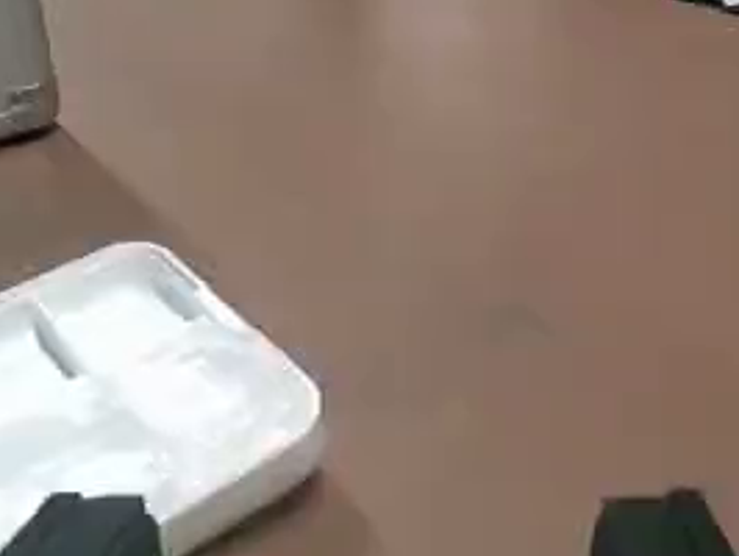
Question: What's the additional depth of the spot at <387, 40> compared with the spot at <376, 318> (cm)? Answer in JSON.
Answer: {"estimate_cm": 22.6}

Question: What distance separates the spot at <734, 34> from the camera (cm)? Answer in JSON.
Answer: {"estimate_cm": 53.2}

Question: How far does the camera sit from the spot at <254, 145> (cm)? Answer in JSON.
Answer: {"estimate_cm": 43.7}

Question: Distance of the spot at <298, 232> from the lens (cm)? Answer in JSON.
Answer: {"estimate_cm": 37.3}

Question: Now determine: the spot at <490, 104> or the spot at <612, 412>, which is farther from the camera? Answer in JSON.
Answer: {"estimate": "spot at <490, 104>"}

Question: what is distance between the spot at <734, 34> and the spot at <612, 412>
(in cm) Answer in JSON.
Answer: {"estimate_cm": 32.6}

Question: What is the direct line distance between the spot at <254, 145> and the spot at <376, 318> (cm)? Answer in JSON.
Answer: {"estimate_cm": 14.1}

